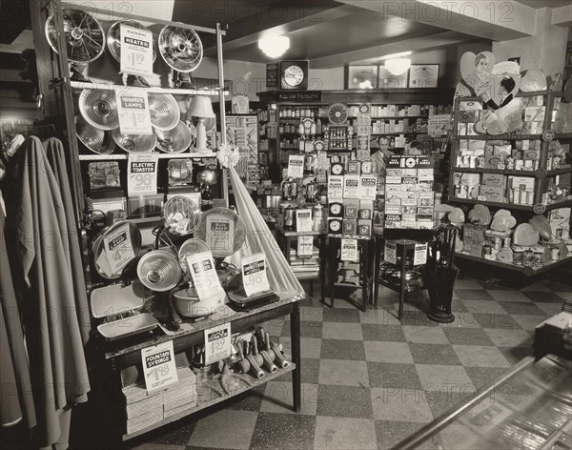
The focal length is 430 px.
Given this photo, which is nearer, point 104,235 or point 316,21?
point 104,235

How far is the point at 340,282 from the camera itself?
491 cm

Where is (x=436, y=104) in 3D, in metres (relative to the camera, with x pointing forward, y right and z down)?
(9.12, 3.18, -2.56)

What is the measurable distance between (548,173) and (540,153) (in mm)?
278

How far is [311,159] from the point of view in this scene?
4.98 m

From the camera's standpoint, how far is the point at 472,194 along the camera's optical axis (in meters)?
5.71

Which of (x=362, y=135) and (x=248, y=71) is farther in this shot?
(x=248, y=71)

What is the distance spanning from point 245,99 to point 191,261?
7195 mm

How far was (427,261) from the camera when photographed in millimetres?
4453

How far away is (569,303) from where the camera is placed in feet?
6.50

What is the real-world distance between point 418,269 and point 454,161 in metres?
1.86

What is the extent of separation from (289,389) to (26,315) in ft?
6.26

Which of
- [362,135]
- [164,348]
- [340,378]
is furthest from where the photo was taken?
[362,135]

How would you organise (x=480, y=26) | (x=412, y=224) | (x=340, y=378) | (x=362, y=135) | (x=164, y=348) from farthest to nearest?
1. (x=362, y=135)
2. (x=480, y=26)
3. (x=412, y=224)
4. (x=340, y=378)
5. (x=164, y=348)

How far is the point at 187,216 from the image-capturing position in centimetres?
279

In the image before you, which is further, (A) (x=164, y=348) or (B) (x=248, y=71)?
(B) (x=248, y=71)

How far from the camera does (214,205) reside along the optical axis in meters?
2.98

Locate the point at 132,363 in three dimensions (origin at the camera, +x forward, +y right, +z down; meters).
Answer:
(2.20, -0.78, 0.71)

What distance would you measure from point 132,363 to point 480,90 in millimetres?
5155

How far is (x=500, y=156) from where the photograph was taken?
5.38 meters

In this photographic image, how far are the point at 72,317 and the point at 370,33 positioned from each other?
287 inches

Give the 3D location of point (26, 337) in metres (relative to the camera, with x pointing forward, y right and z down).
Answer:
(2.03, -1.23, 0.53)

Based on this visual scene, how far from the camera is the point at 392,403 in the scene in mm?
3014
